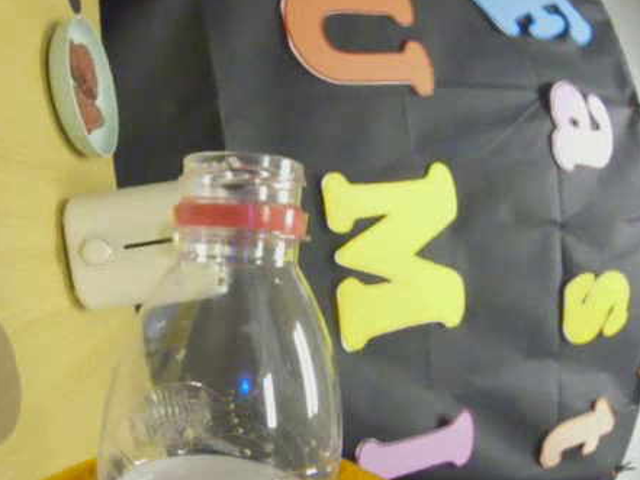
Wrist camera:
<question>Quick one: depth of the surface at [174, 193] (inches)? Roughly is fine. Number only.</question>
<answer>17</answer>
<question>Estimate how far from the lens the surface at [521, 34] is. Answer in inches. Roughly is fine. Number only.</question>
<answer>40</answer>
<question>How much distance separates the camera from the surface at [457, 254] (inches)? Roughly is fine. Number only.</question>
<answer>37</answer>
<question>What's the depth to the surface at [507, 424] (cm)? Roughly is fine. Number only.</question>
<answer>102</answer>
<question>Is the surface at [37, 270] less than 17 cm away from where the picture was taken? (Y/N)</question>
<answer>N</answer>
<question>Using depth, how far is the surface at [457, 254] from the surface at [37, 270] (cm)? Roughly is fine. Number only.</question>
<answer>79</answer>
